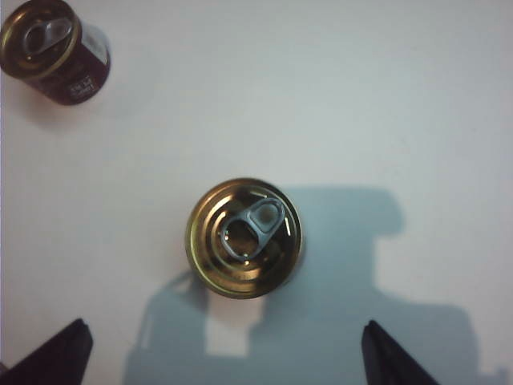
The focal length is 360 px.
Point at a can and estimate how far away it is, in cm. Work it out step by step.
Pixel: (50, 51)
Endpoints: (34, 87), (75, 15)
Span in the image = √((75 - 34)² + (87 - 15)²) = 83 px
Actual span ≈ 5.0 cm
Distance from the camera = focal length × actual span / span in the image = 360 × 5.0 / 83 = 21.7 cm
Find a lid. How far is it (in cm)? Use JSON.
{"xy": [40, 32], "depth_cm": 22.0}
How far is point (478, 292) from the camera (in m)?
0.17
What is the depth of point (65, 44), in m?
0.21
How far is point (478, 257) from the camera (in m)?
0.18
